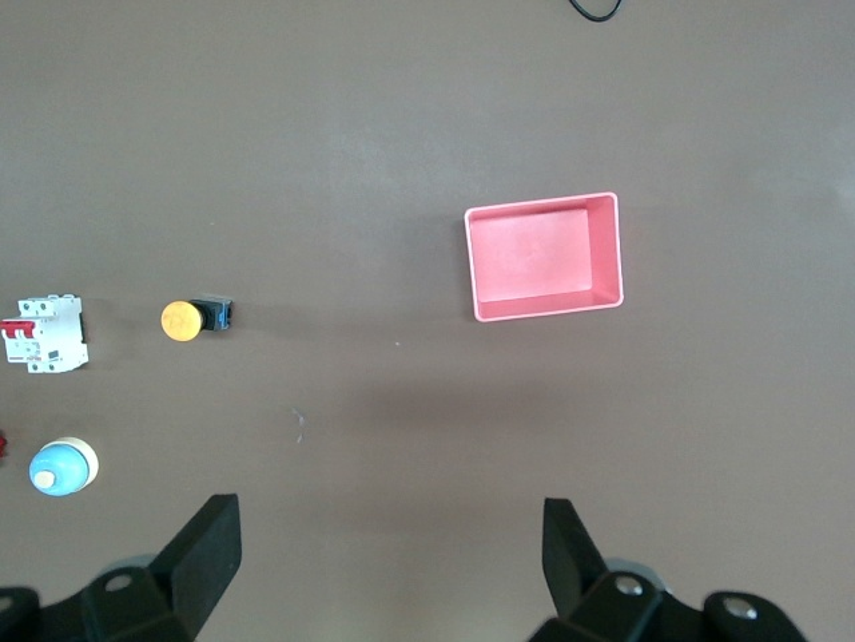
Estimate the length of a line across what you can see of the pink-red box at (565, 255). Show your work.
Real size ≈ 15.5 cm
Edges: (471, 266), (621, 249)
Apparent size = √((621 − 471)² + (266 − 249)²) = 151 px
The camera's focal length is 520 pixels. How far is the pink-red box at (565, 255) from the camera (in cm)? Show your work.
Depth = focal length × real size / apparent size = 520 × 15.5 / 151 = 53.4 cm
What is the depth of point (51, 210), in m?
0.553
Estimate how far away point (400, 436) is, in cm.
59.5
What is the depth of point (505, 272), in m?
0.563
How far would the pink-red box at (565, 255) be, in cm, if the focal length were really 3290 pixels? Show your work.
Depth = focal length × real size / apparent size = 3290 × 15.5 / 151 = 337.7 cm
